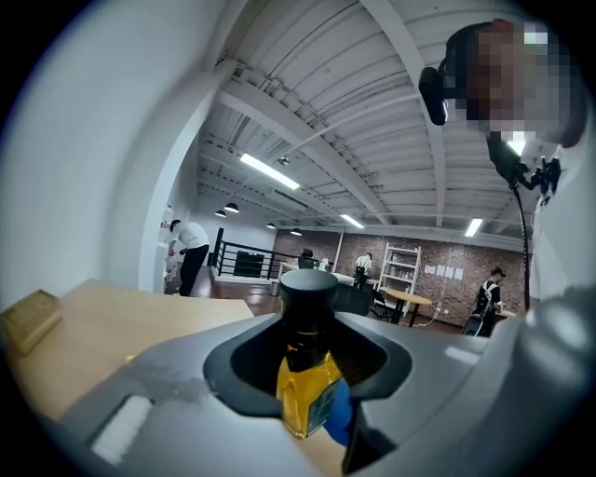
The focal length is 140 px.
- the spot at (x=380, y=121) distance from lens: 134 cm
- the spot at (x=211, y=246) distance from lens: 493 cm
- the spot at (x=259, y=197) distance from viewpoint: 492 cm
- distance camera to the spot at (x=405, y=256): 380 cm
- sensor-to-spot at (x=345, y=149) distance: 208 cm
